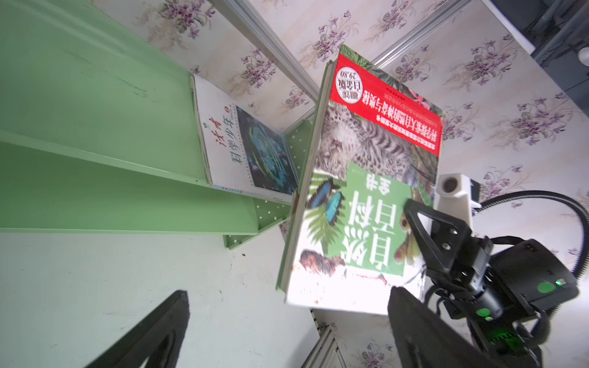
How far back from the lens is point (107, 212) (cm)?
Its depth is about 29.0 cm.
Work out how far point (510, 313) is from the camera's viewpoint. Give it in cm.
Roughly 27.4 cm.
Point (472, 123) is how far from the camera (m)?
The camera is 0.649 m from point (472, 123).
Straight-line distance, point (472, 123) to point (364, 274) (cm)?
Straight line: 69.9 cm.
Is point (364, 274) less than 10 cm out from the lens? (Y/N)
N
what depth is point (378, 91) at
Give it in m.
It's 0.250 m away.
